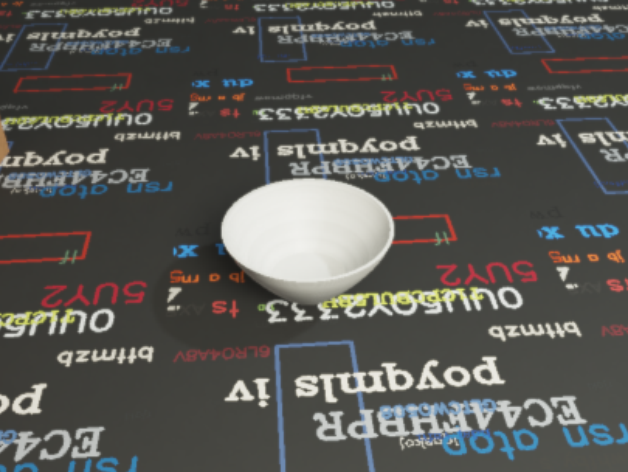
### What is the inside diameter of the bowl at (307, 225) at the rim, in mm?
About 80 mm.

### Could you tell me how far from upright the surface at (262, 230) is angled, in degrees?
About 35°.

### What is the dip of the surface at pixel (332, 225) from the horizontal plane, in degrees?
About 54°.

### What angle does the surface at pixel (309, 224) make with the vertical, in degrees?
About 37°.

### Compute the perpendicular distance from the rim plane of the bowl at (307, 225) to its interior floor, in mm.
About 32 mm.

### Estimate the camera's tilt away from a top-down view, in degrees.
About 53°.

